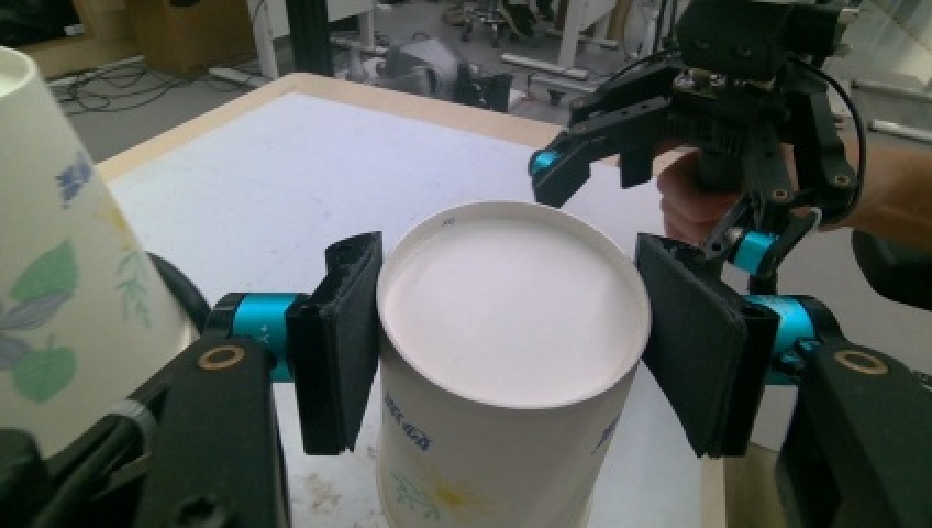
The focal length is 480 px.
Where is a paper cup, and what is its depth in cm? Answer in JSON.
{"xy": [515, 309], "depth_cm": 9.5}
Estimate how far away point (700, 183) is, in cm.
26.4
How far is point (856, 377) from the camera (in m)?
0.06
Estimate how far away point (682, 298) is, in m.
0.09
